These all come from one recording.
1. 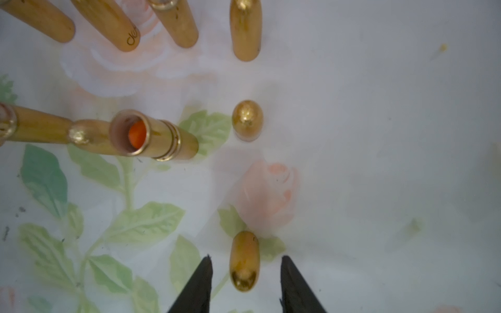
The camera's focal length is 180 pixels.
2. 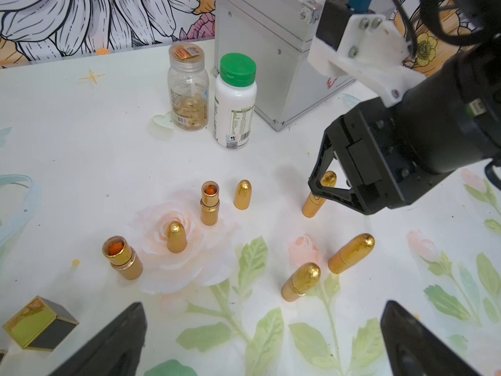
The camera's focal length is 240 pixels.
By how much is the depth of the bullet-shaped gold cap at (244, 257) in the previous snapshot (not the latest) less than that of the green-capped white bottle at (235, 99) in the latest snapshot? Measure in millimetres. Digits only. 179
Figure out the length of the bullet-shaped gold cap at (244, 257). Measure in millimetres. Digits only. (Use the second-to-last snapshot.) 36
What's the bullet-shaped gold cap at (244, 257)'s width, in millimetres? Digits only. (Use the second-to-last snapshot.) 17
